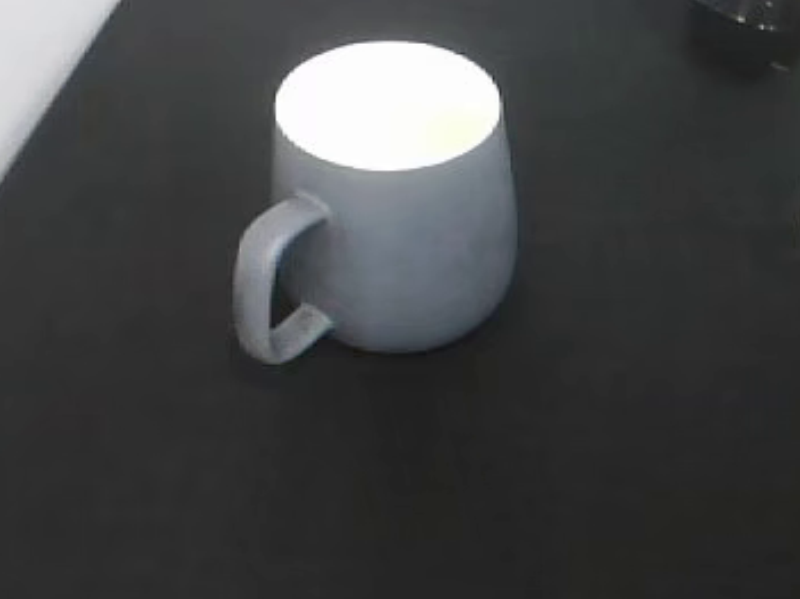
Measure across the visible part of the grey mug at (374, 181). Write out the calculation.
True size ≈ 10.3 cm
Edges: (374, 42), (374, 351)
Apparent size = 351 - 42 = 309 px
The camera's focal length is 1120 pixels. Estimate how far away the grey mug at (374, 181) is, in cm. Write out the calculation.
Depth = focal length · true size / apparent size = 1120 · 10.3 / 309 = 37.3 cm
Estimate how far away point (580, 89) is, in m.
0.54
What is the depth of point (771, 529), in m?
0.35
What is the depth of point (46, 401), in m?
0.38
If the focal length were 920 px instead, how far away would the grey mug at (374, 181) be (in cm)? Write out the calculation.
Depth = focal length · true size / apparent size = 920 · 10.3 / 309 = 30.7 cm
